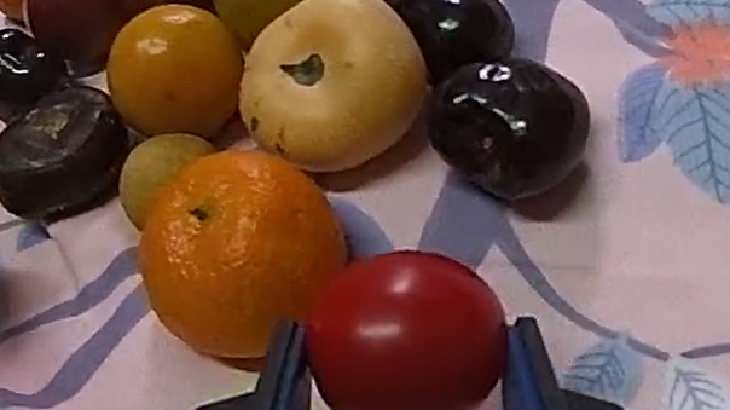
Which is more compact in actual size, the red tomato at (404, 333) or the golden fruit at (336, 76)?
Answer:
the red tomato
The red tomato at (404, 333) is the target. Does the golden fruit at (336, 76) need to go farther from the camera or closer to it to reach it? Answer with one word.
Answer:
closer
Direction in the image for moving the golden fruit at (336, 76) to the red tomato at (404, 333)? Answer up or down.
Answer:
down
